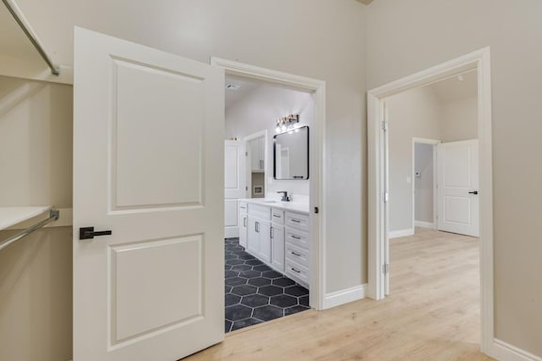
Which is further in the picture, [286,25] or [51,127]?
[286,25]

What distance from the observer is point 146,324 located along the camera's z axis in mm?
1614

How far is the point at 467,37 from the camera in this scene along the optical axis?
1.83 meters

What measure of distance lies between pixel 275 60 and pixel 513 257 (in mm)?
2246

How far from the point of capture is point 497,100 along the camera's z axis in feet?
5.49

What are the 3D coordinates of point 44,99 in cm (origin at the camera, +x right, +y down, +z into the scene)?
(-133, -48, 155)

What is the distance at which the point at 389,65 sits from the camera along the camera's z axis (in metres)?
2.44

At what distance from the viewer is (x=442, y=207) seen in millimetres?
5907

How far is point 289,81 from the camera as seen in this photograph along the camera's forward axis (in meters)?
2.26

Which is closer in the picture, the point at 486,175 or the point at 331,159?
the point at 486,175

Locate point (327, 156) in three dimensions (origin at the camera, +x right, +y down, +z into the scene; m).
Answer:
(0.54, -0.23, 2.44)

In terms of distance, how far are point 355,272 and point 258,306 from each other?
3.34 feet

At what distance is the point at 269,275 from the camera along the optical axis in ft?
10.8

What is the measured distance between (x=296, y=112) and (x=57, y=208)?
3.17 metres

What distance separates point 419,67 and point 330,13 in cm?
101

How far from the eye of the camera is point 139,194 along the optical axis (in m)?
1.60

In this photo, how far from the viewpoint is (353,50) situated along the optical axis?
2.61 m

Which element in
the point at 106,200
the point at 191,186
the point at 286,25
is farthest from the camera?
the point at 286,25

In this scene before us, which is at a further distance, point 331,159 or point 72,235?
point 331,159

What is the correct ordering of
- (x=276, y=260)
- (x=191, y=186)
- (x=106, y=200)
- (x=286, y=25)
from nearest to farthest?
(x=106, y=200)
(x=191, y=186)
(x=286, y=25)
(x=276, y=260)

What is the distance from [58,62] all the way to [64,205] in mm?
856

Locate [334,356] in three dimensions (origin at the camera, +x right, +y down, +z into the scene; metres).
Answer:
(0.44, 1.20, 1.75)

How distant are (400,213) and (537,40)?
446 cm
